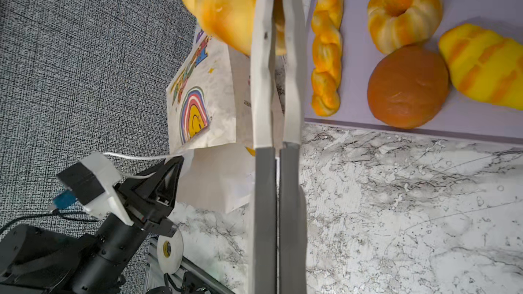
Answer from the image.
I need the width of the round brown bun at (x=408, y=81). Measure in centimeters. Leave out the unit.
8.9
